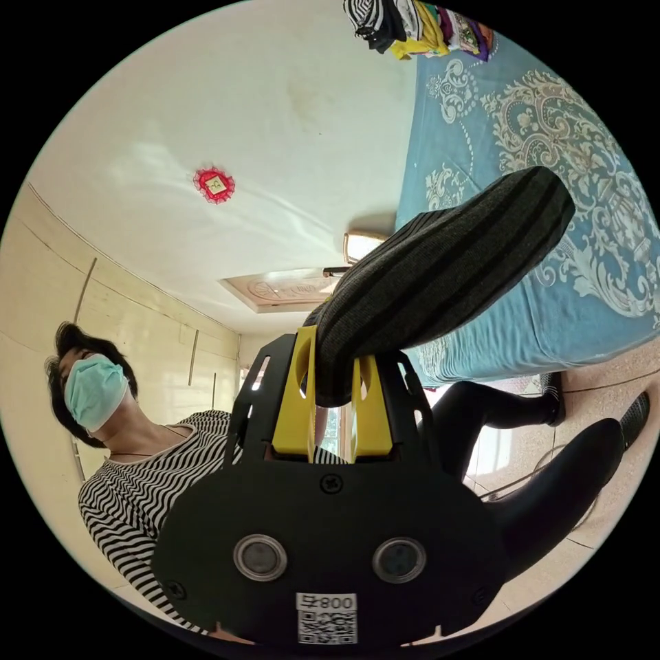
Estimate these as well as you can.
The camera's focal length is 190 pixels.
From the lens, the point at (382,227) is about 1.28 m away.
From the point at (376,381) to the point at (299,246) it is 1.67 m.
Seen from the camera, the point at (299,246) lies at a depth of 1.53 m.
